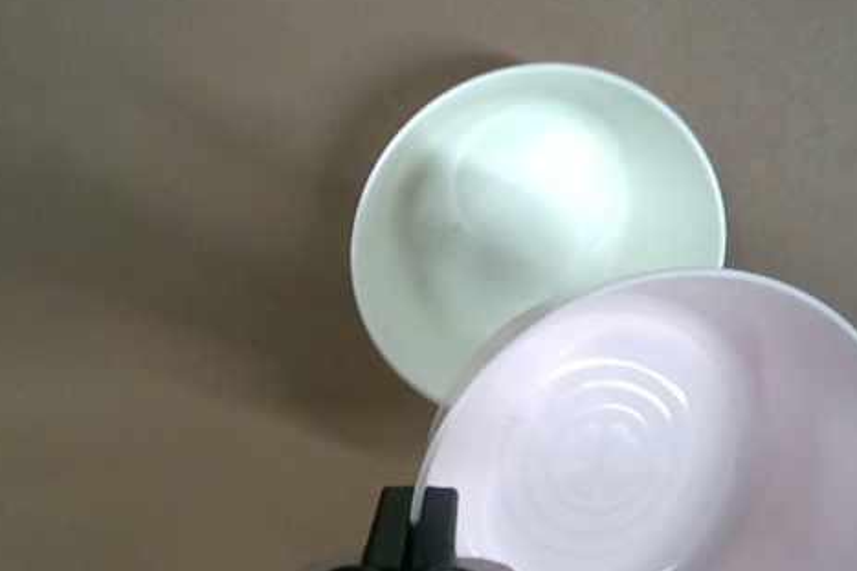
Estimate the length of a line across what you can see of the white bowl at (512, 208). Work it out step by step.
Actual span: about 11.4 cm
Edge pixels: (354, 291), (687, 128)
Span in the image = sqrt((687 - 354)^2 + (291 - 128)^2) = 371 px
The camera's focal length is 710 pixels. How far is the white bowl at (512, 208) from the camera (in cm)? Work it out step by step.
Depth = focal length * actual span / span in the image = 710 * 11.4 / 371 = 21.8 cm
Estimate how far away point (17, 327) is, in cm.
25.9
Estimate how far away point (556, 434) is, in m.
0.188
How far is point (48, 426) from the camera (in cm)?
27.1
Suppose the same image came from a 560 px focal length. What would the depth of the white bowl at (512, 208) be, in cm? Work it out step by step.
Depth = focal length * actual span / span in the image = 560 * 11.4 / 371 = 17.2 cm
